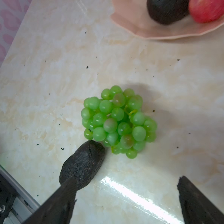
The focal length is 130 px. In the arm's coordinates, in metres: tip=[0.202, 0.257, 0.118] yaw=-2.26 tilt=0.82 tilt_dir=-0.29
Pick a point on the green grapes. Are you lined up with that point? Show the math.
Green grapes: at (118, 120)
Going straight down, the gripper lands at: (151, 166)
Error right in the image: about -0.033 m
Error up in the image: about 0.060 m
Image right, in the arm's axes = (cos(yaw), sin(yaw)) = (cos(-2.26), sin(-2.26)) = (-0.636, -0.772)
Image up, in the arm's axes = (-sin(yaw), cos(yaw)) = (0.772, -0.636)
Move = error right * image right + error up * image up = -0.033 * (-0.636, -0.772) + 0.060 * (0.772, -0.636) = (0.067, -0.013) m
New position = tip + move = (0.202, 0.257) + (0.067, -0.013) = (0.269, 0.244) m
Length of the move = sqrt(0.067^2 + (-0.013)^2) = 0.068 m
Lined up (within 0.02 m)? 0.068 >= 0.02, so no
